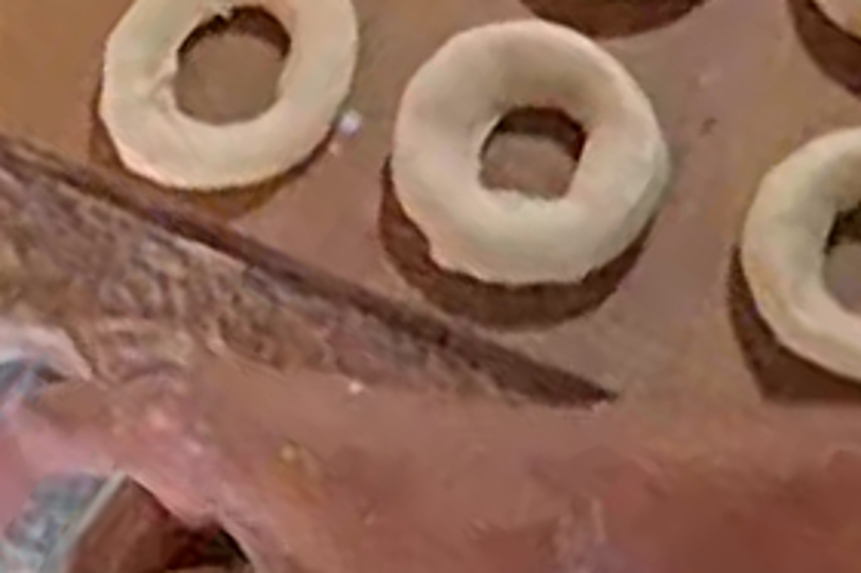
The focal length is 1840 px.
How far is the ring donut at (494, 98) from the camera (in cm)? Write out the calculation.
Edge pixels: (387, 161), (669, 161)
Physical size: about 8.0 cm
Apparent size = 669 - 387 = 282 px
Distance from the camera = focal length * physical size / apparent size = 1840 * 8.0 / 282 = 52.2 cm
